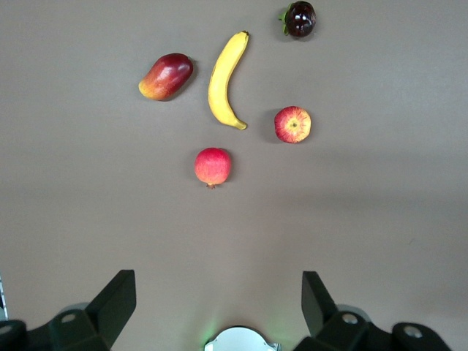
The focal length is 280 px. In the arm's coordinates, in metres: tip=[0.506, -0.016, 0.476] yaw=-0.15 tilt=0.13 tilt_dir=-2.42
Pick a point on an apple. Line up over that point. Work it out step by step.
Apple: at (292, 123)
Where the gripper would land: (249, 166)
Gap right in the image ~ 0.087 m
Gap up in the image ~ 0.091 m
Image right, in the arm's axes = (cos(yaw), sin(yaw)) = (cos(-0.15), sin(-0.15)) = (0.989, -0.149)
Image up, in the arm's axes = (-sin(yaw), cos(yaw)) = (0.149, 0.989)
Move = gap right * image right + gap up * image up = 0.087 * (0.989, -0.149) + 0.091 * (0.149, 0.989) = (0.100, 0.077) m
Target = tip + move = (0.506, -0.016) + (0.100, 0.077) = (0.606, 0.061) m
Distance to move = sqrt(0.100**2 + 0.077**2) = 0.126 m
Already lined up (within 0.02 m)? 0.126 >= 0.02, so no
